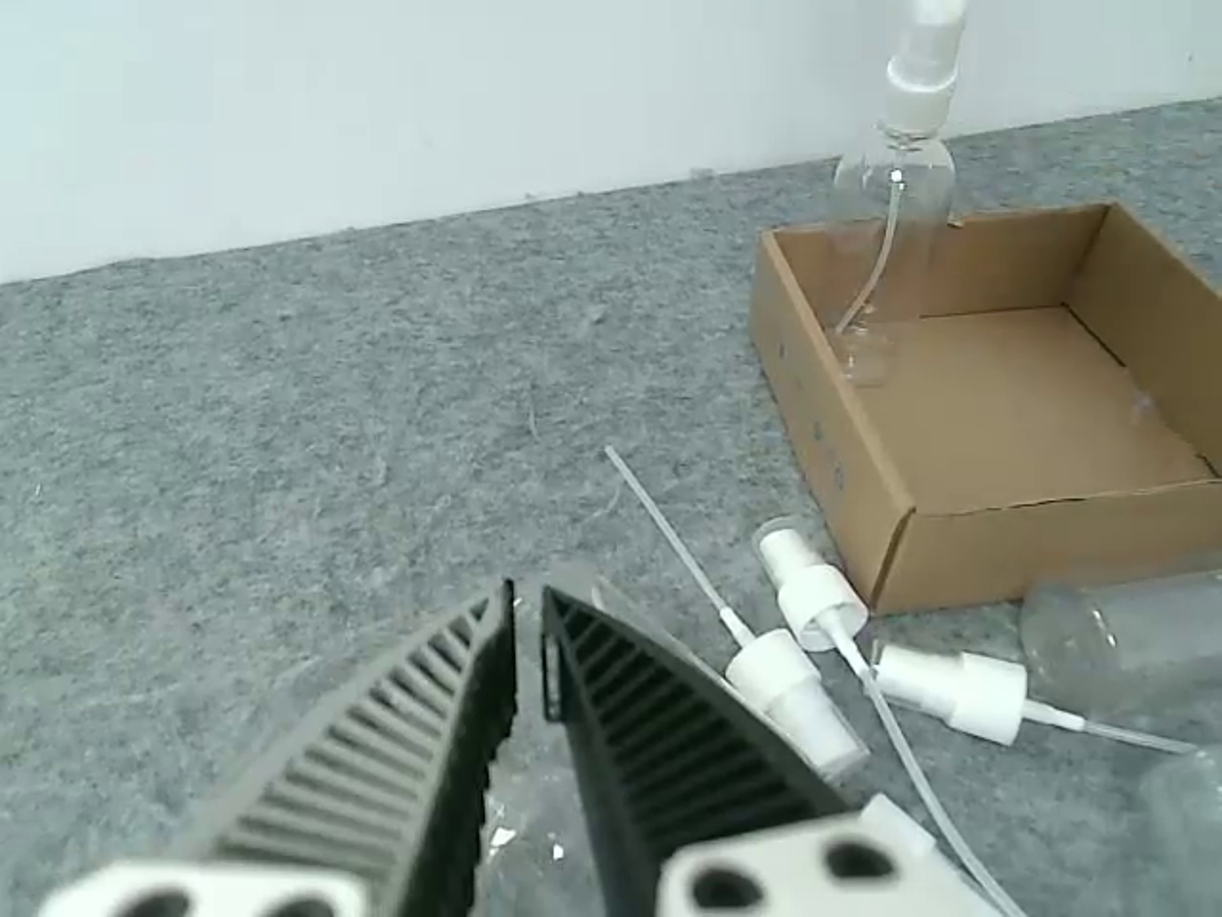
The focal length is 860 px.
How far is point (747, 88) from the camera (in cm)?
49.3
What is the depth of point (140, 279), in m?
0.435
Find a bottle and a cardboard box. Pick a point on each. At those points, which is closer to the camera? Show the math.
Bottle: pixel (892, 186), depth ≈ 32.8 cm
Cardboard box: pixel (1037, 440), depth ≈ 37.2 cm
Comparison: 32.8 < 37.2
Answer: bottle
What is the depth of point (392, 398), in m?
0.378
